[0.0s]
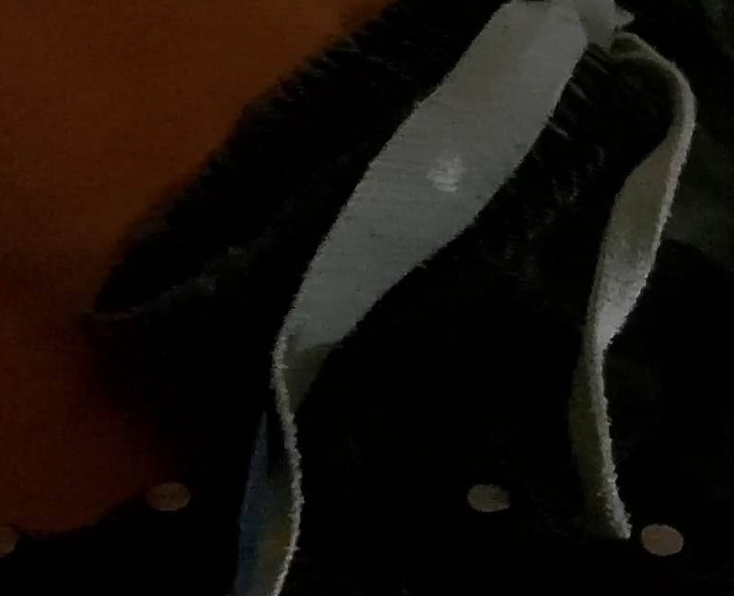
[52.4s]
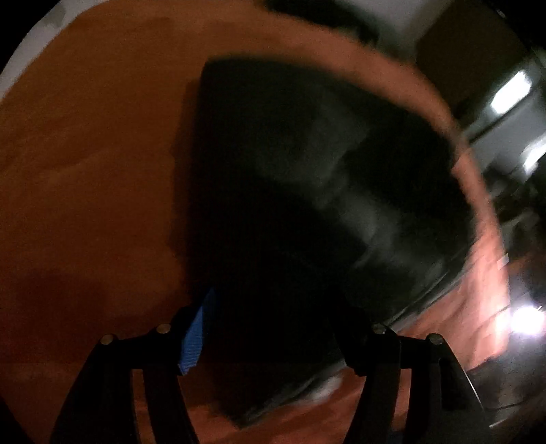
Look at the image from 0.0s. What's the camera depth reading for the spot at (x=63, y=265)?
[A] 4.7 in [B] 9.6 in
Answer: [A] 4.7 in
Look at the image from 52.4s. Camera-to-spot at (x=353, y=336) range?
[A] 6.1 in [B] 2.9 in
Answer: [B] 2.9 in
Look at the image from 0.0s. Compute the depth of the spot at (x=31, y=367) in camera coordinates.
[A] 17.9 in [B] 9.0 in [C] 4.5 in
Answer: [C] 4.5 in
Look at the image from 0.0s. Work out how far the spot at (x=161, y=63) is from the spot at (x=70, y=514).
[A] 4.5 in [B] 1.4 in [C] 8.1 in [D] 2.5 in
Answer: [A] 4.5 in
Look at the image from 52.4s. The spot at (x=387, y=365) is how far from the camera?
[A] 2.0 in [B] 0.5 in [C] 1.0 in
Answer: [A] 2.0 in
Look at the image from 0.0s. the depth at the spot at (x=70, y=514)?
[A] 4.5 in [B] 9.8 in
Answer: [A] 4.5 in
